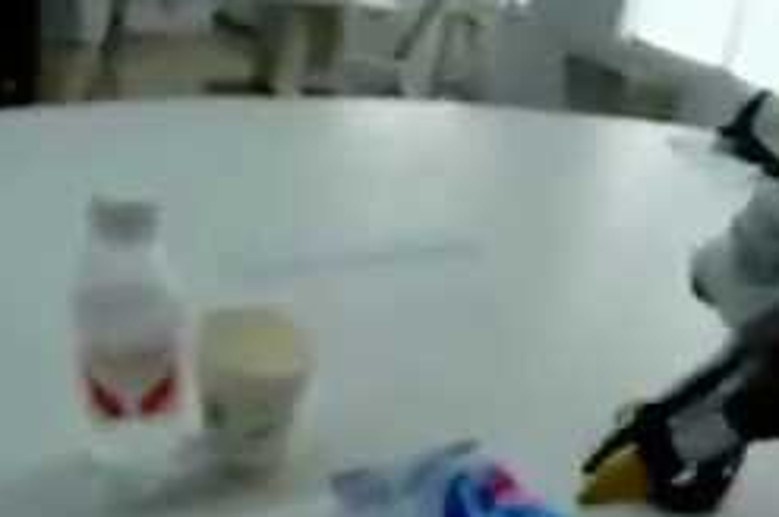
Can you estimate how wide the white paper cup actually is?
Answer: 5.8 centimeters.
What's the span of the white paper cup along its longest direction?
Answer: 9.7 centimeters.
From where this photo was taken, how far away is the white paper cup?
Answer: 36.3 centimeters.
